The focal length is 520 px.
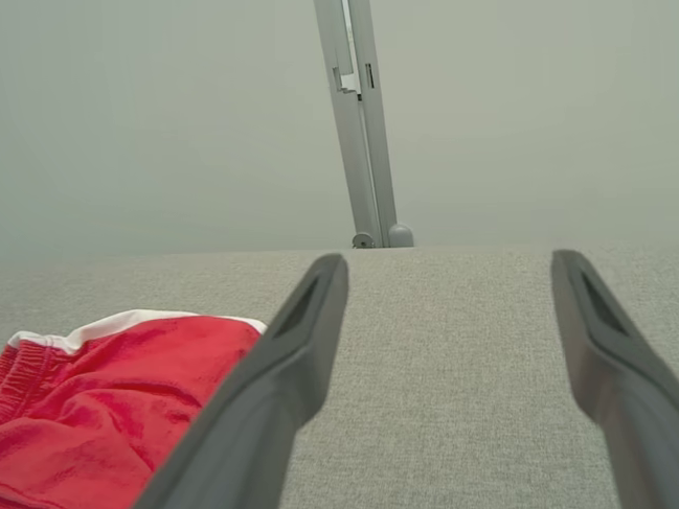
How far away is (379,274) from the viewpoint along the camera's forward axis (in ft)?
1.539

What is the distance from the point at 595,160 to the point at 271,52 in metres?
0.498

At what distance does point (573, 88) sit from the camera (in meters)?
0.667

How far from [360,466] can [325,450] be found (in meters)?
0.023

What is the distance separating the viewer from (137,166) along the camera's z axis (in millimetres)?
904

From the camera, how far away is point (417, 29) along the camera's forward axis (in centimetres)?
69.3

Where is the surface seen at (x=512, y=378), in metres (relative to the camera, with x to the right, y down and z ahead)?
(0.108, 0.079, 0.315)

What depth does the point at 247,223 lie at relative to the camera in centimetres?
90.3

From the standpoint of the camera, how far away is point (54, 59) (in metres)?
0.849

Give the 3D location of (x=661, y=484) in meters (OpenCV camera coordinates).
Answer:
(0.040, 0.029, 0.059)

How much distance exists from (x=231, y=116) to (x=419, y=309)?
537 millimetres

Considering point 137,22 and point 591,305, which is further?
point 137,22

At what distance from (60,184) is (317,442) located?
836 mm

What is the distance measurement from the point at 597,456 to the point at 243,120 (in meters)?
0.699

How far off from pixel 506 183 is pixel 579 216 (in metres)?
0.125

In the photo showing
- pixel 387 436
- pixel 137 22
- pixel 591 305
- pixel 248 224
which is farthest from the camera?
pixel 248 224

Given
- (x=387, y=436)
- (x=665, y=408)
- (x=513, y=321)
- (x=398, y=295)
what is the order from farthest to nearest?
(x=398, y=295)
(x=513, y=321)
(x=387, y=436)
(x=665, y=408)

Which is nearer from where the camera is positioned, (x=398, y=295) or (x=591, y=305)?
(x=591, y=305)

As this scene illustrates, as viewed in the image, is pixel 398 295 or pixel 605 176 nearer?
pixel 398 295

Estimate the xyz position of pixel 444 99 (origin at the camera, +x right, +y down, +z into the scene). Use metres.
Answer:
(0.150, -0.225, 0.728)

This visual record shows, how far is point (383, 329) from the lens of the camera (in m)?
0.385

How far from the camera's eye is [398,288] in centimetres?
43.6

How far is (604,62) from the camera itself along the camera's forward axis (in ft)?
2.101
